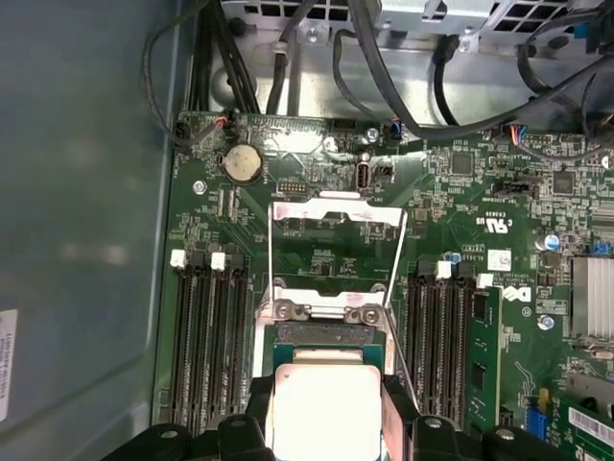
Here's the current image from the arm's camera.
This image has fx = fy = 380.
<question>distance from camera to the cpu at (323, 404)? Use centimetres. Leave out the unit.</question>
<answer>14.7</answer>
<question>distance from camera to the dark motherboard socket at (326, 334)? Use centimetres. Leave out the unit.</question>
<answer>16.1</answer>
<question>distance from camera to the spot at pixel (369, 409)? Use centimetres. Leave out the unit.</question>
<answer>14.7</answer>
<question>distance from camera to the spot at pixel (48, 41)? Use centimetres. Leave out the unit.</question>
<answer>11.4</answer>
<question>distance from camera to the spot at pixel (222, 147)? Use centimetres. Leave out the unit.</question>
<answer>21.4</answer>
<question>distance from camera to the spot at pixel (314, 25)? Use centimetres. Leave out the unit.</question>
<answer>22.9</answer>
